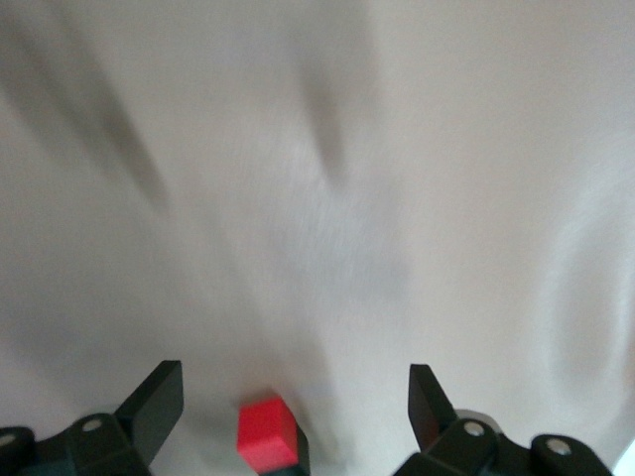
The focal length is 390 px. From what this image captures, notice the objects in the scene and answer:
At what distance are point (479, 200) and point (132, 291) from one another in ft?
0.699

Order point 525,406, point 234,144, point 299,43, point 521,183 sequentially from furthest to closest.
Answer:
point 525,406 > point 521,183 > point 234,144 > point 299,43

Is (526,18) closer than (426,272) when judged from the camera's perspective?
Yes

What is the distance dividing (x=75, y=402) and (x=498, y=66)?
0.347 m

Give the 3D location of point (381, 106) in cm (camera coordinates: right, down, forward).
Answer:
(3.0, -6.6, 18.7)

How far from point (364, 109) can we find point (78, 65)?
0.128m

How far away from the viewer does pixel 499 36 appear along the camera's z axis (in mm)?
175

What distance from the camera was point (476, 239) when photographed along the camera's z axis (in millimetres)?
238

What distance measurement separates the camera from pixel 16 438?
0.098 m

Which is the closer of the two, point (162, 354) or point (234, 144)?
point (234, 144)

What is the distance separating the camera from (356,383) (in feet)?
1.000

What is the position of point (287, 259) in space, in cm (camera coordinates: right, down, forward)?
(-2.0, 1.0, 23.1)

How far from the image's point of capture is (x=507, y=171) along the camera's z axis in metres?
0.213

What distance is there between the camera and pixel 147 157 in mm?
188

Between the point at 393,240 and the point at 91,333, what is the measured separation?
201 millimetres

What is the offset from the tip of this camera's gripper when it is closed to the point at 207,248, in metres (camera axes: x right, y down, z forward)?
(-0.054, -0.059, 0.056)

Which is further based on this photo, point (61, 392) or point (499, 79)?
point (61, 392)

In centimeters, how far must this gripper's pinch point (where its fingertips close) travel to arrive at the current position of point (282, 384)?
14.0

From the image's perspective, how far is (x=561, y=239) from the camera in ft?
0.802

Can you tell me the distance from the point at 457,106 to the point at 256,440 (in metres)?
0.257

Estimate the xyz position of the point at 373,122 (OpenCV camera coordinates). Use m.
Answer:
(0.026, -0.059, 0.191)

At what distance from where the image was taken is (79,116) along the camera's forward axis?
17.4 cm

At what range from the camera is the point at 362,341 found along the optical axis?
27.9cm

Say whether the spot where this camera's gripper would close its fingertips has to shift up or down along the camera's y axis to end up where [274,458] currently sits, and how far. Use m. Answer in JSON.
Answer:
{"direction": "down", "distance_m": 0.101}

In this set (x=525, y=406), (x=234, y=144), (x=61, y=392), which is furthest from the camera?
(x=525, y=406)

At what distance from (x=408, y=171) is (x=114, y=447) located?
0.175 meters

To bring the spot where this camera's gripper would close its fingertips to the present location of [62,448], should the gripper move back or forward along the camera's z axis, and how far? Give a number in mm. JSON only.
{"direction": "back", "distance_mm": 64}
